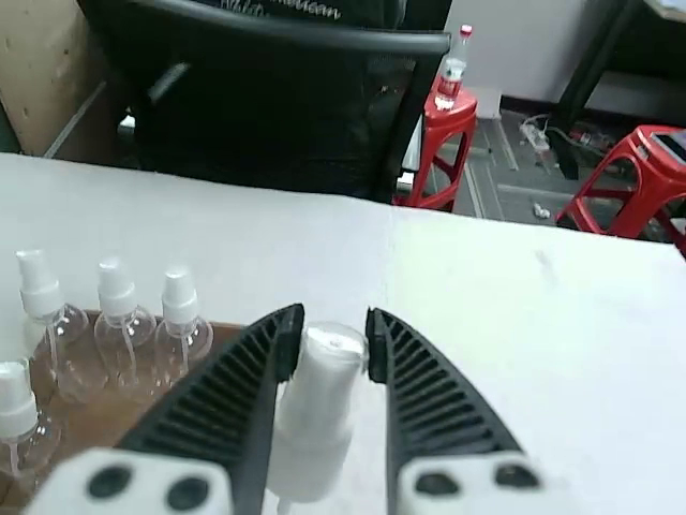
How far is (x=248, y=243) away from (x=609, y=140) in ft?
6.748

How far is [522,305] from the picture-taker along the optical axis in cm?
52.2

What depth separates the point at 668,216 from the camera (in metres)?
1.587

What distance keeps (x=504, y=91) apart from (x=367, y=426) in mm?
2116

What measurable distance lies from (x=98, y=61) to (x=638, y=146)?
158.1 centimetres

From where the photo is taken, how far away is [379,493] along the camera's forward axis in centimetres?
37.7

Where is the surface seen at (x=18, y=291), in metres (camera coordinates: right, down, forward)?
(-0.304, 0.030, 0.441)

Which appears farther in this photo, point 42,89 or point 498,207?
point 498,207

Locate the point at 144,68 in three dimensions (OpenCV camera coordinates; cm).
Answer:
(-27.9, -25.5, 65.2)

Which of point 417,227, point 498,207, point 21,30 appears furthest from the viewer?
point 498,207

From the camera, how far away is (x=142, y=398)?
0.392m

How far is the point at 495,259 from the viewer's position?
0.563m

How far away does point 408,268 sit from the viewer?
1.749 feet

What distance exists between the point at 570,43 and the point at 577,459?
2053mm

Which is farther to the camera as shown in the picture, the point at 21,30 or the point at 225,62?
the point at 21,30

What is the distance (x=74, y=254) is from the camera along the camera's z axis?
0.478 meters

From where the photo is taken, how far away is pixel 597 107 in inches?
83.55

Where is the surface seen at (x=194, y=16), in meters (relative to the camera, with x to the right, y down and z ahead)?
(-0.170, -0.261, 0.525)

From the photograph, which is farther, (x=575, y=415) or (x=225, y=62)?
(x=225, y=62)

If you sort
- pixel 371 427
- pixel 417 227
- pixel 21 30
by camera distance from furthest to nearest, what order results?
1. pixel 21 30
2. pixel 417 227
3. pixel 371 427

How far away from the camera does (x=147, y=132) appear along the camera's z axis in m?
0.767

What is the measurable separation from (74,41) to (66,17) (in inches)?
2.48

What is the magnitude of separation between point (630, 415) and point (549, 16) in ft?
6.368
